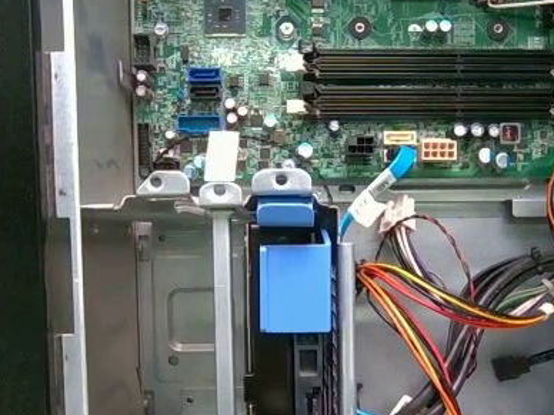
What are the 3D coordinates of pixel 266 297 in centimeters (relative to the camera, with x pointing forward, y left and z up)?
(16.4, 0.3, -2.6)

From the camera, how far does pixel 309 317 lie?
16.5 centimetres

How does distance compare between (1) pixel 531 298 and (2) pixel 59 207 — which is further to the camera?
(1) pixel 531 298

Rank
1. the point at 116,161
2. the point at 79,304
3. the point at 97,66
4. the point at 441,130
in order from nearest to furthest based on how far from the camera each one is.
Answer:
the point at 79,304
the point at 97,66
the point at 116,161
the point at 441,130

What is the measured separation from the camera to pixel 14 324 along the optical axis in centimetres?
14.9

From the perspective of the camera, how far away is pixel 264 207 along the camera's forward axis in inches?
6.28

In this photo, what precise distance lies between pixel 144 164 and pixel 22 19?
0.519 feet

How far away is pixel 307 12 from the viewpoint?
1.024 ft

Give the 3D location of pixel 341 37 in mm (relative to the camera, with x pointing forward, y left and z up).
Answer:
(311, -35, 90)

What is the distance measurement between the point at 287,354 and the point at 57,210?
77mm

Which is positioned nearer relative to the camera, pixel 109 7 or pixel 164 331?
pixel 109 7

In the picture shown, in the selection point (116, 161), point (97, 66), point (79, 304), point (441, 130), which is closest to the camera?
point (79, 304)

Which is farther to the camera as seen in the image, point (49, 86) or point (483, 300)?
point (483, 300)

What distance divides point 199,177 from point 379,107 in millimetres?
102

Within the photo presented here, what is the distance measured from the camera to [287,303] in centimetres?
16.5

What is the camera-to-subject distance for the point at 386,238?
308mm

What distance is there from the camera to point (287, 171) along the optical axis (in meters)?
0.17

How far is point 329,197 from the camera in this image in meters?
0.31

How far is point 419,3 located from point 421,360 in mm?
190

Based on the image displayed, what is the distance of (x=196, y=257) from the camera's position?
0.32 metres

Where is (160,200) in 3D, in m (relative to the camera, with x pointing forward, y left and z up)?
(0.176, 0.036, 0.002)

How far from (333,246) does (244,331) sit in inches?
1.50

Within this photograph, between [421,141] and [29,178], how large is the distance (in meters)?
0.20
